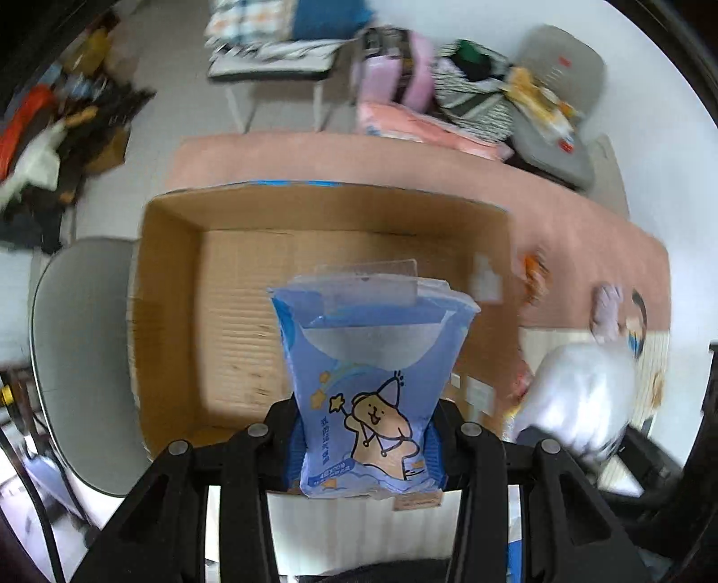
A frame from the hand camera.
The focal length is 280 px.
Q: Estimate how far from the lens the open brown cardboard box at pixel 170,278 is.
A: About 22.8cm
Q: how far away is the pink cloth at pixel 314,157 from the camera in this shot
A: About 29.3cm
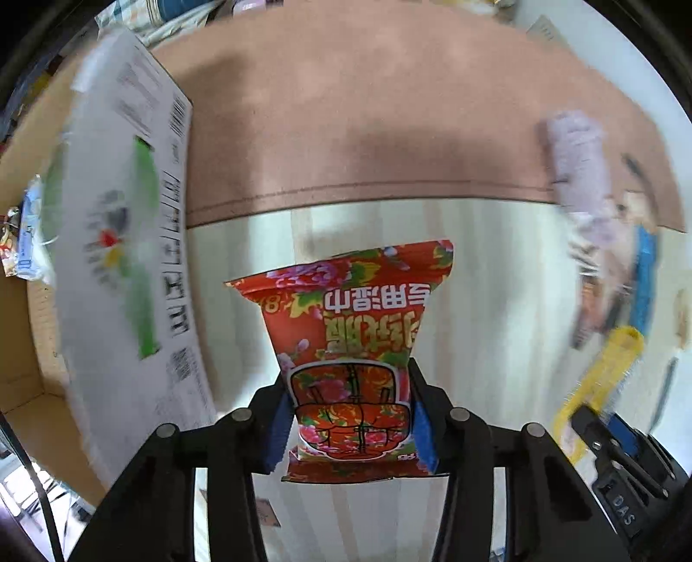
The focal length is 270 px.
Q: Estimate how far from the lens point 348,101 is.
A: About 13.1cm
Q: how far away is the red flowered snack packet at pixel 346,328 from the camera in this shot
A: About 8.4cm
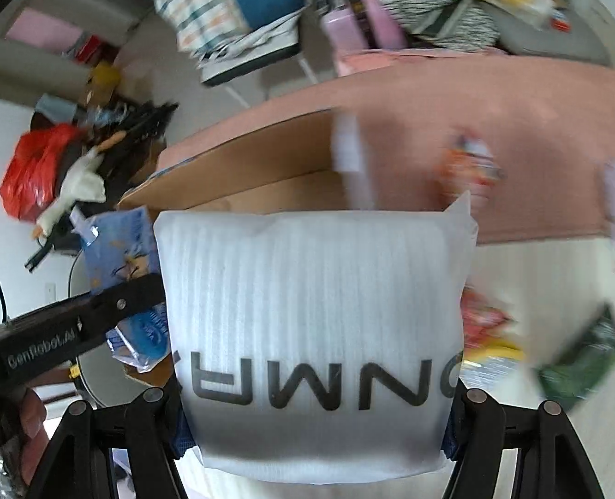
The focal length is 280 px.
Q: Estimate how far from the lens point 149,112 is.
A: About 144.2cm
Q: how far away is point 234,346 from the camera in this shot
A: About 6.9cm
